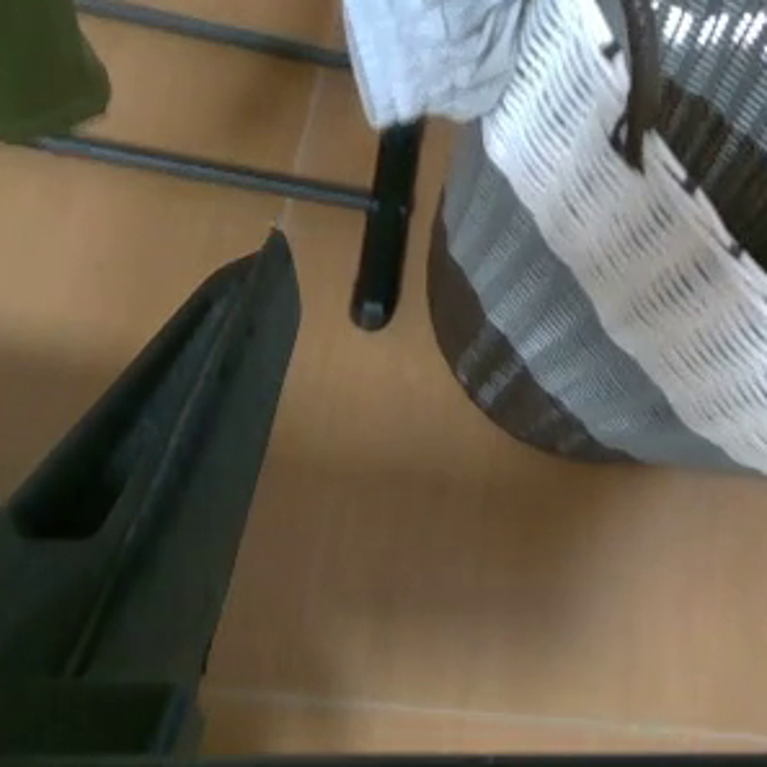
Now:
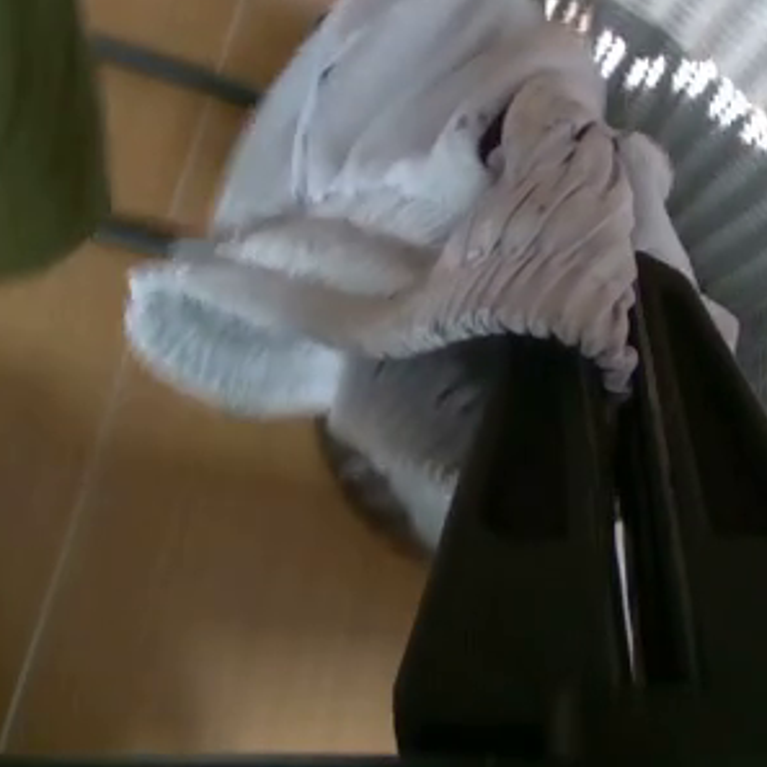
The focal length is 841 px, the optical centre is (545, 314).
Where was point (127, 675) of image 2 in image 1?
[293, 559]
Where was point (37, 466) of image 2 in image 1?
hidden
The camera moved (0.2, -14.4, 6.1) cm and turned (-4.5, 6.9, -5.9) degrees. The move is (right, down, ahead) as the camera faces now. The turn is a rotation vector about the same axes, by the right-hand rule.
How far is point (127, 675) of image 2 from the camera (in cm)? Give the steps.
In image 1: (293, 559)
Lens distortion: small
With the camera's turn undone = (293, 559) rotated by (4.5, -6.9, 5.9) degrees = (162, 465)
Parallax in y = 465 - 675 = -210 px
Pixels from centre = 465 - 314 = 151 px
Depth = (focal length * move down - pixels from centre * move ahead) / parallax = (841 * (-14.4) - 151 * 6.1) / (-210) = (-12110.4 - 921.1) / (-210) = -13031.5 / (-210) = 62.1 cm
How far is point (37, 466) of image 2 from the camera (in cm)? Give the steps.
In image 1: hidden, so can't triangulate
Estimated depth ~ 62.2 cm
